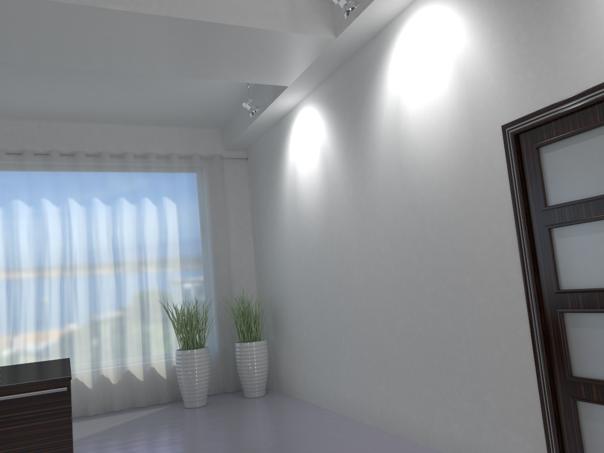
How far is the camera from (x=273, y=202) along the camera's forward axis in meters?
6.41

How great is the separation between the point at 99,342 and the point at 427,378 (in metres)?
4.08

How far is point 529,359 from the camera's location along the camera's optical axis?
2945 millimetres

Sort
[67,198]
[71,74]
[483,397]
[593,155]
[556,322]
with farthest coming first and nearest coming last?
1. [67,198]
2. [71,74]
3. [483,397]
4. [556,322]
5. [593,155]

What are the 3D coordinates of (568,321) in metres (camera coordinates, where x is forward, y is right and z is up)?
(2.75, 1.40, -0.50)

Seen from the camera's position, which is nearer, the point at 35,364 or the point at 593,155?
the point at 593,155

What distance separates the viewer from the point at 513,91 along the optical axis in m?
2.99

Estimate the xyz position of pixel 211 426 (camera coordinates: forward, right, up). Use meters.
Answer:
(4.99, -0.86, -1.91)

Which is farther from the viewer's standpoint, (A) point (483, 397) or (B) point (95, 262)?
(B) point (95, 262)

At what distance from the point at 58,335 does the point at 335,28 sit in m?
4.50

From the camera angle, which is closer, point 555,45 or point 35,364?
point 555,45

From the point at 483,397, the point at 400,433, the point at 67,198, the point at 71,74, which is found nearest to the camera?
the point at 483,397

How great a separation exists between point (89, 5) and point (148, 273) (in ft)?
12.2

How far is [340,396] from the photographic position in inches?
197

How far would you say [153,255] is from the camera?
21.4ft

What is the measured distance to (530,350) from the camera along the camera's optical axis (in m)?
2.93

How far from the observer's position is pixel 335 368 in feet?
16.6

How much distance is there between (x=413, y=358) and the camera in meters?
3.94

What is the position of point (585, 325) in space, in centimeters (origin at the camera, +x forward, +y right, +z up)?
(266, 144, -50)

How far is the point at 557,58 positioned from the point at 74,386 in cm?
579

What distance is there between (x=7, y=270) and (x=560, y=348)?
5.58 metres

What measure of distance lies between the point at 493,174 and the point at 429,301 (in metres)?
1.06

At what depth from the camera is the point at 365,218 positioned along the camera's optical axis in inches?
177
